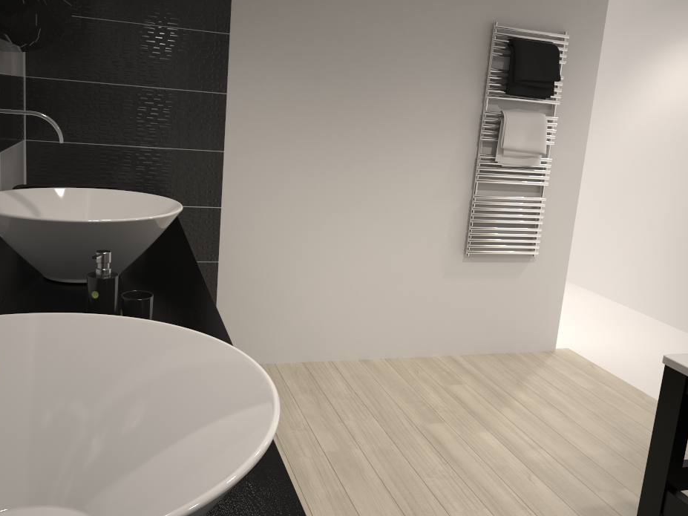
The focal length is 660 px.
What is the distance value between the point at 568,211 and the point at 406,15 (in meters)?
1.54

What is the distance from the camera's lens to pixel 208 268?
334cm

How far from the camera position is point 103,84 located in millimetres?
2975

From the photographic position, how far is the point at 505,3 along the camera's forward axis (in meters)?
3.50

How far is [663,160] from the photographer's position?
4996 mm

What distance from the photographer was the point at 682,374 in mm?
2130

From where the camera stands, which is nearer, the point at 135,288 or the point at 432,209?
the point at 135,288

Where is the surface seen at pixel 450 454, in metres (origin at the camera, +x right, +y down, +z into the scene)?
(0.44, 0.82, 2.79)

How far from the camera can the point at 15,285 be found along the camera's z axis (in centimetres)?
177

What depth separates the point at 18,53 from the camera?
8.88 ft

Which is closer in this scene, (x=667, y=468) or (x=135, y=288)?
(x=135, y=288)

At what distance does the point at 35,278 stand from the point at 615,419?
2716 millimetres

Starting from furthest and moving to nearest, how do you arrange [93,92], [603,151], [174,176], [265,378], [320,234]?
[603,151] → [320,234] → [174,176] → [93,92] → [265,378]

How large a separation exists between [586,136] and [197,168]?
226cm

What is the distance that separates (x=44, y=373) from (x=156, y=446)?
0.67 feet

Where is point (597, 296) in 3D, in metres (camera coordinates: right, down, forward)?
(2.14, 0.33, 5.61)

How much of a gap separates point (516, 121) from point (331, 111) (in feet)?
3.43

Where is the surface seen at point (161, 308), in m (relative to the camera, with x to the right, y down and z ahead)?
(-0.47, 0.13, 1.68)

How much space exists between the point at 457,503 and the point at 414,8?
2.36m

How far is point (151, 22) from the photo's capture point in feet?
9.76

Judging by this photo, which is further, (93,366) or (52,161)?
(52,161)

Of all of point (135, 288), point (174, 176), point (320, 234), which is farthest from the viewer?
point (320, 234)

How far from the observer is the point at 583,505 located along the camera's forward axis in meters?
2.51
